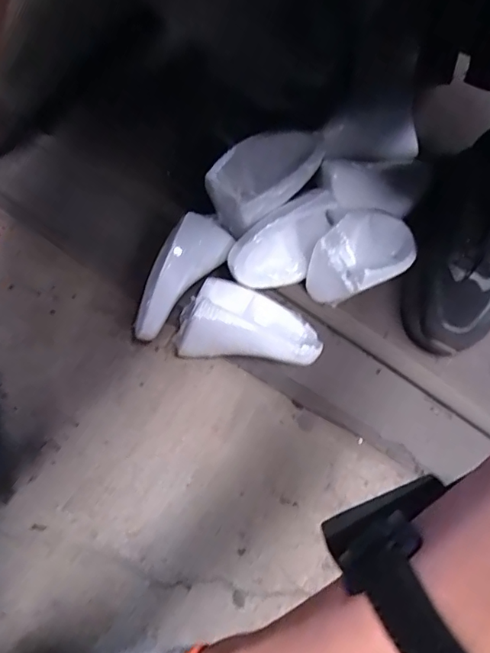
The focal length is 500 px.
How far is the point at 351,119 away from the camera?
62.7 cm

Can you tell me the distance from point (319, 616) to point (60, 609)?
368 mm

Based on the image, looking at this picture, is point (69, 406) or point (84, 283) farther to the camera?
point (84, 283)

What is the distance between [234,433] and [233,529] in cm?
9.5

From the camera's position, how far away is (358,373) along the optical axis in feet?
1.86

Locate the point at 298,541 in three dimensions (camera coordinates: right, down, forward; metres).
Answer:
(0.054, 0.216, 0.502)

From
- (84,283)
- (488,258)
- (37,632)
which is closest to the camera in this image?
(37,632)

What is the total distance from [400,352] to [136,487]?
0.33 metres

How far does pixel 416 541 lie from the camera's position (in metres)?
0.20

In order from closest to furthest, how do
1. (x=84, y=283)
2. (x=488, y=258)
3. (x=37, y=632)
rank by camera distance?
(x=37, y=632)
(x=488, y=258)
(x=84, y=283)

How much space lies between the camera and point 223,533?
19.70 inches

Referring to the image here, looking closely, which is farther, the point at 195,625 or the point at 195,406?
the point at 195,406

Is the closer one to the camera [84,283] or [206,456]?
[206,456]

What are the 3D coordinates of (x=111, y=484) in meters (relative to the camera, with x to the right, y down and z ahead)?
(-0.139, 0.164, 0.517)

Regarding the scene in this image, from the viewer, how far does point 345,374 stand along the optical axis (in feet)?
1.86

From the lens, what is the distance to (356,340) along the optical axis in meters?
0.58

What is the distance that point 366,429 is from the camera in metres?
0.55

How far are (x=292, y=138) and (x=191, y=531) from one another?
457mm

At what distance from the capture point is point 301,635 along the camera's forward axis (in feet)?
0.66

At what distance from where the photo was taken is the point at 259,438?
53.5cm

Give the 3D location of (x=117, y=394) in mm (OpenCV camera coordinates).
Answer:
(-140, 75, 548)

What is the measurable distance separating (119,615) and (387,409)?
1.120 ft

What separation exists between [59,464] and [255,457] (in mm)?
205
